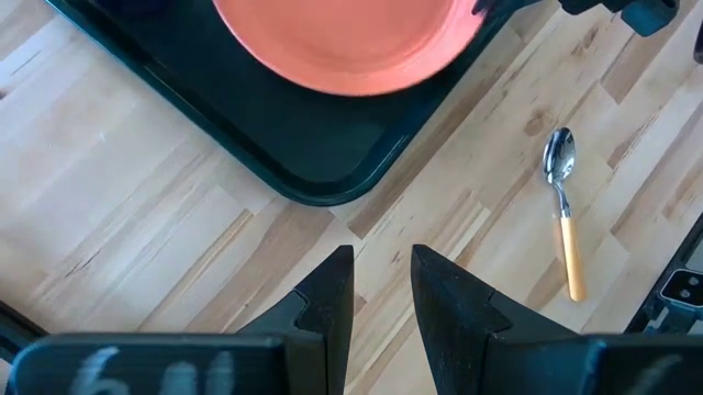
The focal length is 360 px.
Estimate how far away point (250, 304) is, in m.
0.31
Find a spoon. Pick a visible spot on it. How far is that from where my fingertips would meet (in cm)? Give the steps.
Where the fingertips would meet: pixel (386, 262), depth ≈ 11.0 cm
Spoon: pixel (560, 149), depth ≈ 37.7 cm
Ahead = object depth - fingertip depth = 37.7 - 11.0 = 26.7 cm
Right of the fingertips ≈ 21.0 cm
Down from the fingertips ≈ -7.3 cm
Distance = sqrt(ahead^2 + right^2 + down^2) = sqrt(26.7^2 + 21.0^2 + (-7.3)^2) = 34.7 cm
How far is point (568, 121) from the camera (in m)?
0.40
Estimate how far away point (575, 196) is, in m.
0.40
